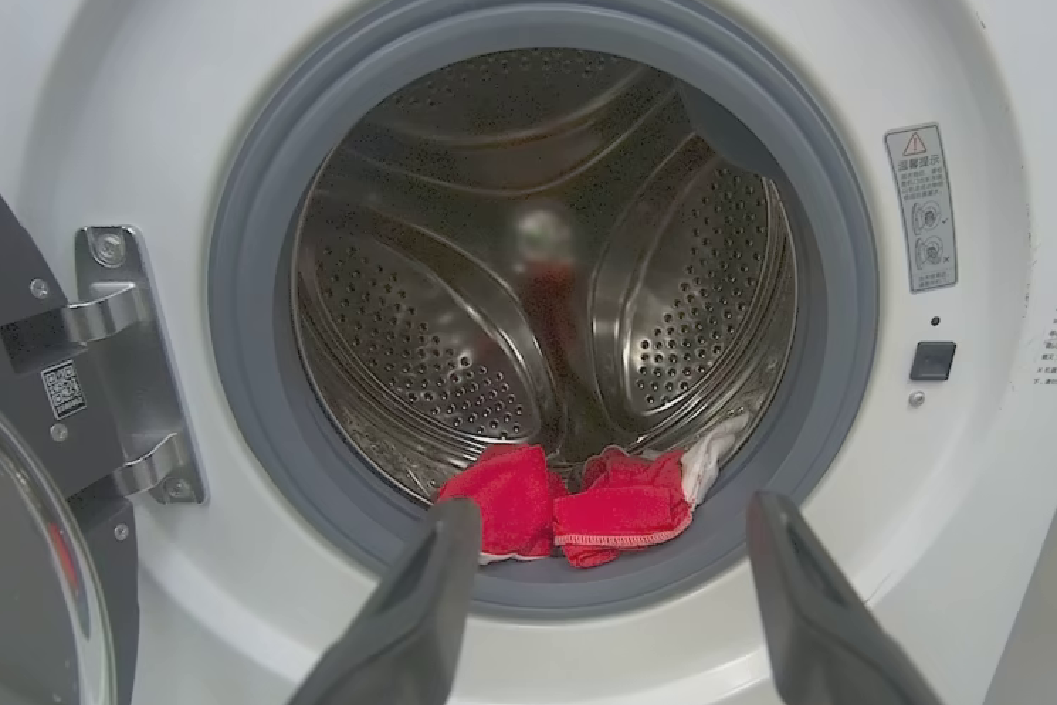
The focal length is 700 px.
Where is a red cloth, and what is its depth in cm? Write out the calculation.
Pixel: (626, 512)
Edges: (554, 524), (682, 478)
Size in pixels = sqrt((682 - 554)^2 + (524 - 478)^2) = 136 px
True size ≈ 9.0 cm
Depth = focal length * true size / size in pixels = 700 * 9.0 / 136 = 46.3 cm
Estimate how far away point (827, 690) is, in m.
0.074
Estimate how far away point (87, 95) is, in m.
0.278
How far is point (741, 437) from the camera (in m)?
0.460
